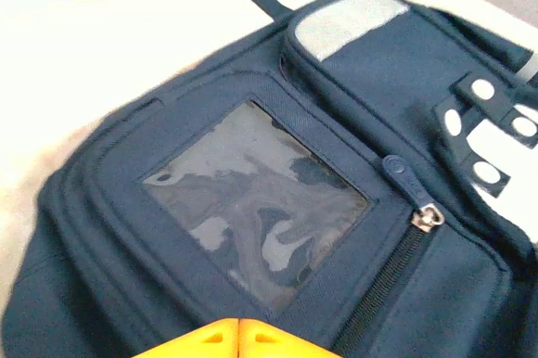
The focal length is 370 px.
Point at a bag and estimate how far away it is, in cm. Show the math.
Location: (303, 185)
Edges: (38, 202), (519, 203)
Size in pixels = √((519 − 38)² + (203 − 202)²) = 481 px
Real size ≈ 22.2 cm
Depth = focal length × real size ÷ size in pixels = 370 × 22.2 ÷ 481 = 17.1 cm
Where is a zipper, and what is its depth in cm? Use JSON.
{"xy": [428, 216], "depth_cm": 16.3}
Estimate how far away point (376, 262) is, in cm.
14.8
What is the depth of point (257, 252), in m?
0.144
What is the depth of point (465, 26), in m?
0.262
